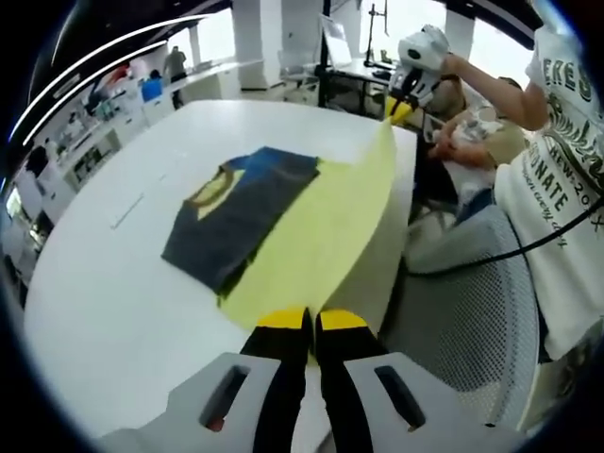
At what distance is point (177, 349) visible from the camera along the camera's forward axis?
0.188 metres

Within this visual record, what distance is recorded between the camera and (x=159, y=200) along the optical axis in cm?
36.0

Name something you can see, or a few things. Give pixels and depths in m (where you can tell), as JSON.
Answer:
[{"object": "grey mesh chair", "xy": [462, 292]}, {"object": "yellow template sheet", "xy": [325, 227], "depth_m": 0.316}, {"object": "dark blue folded garment", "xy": [240, 213], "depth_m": 0.331}, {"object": "white printed T-shirt", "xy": [558, 189]}, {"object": "white table", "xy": [123, 302]}]

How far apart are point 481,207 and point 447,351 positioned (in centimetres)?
18.2

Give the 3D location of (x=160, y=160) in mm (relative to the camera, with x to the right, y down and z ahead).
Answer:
(-459, -190, 466)

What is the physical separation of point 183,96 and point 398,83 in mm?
3640

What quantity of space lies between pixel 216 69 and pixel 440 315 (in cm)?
369.9

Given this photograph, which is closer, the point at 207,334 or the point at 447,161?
the point at 207,334

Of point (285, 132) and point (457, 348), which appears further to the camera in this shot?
point (285, 132)

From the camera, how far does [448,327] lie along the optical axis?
0.473ft

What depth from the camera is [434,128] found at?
3.770ft

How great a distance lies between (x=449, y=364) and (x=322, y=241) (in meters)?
0.239

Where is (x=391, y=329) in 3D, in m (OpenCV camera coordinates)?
(0.104, 0.138, 0.217)

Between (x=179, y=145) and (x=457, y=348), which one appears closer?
(x=457, y=348)

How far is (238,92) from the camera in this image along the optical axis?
97.96 inches

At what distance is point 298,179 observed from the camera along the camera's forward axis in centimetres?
38.7

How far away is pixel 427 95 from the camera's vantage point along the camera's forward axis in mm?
240

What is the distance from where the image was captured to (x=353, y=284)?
256 millimetres
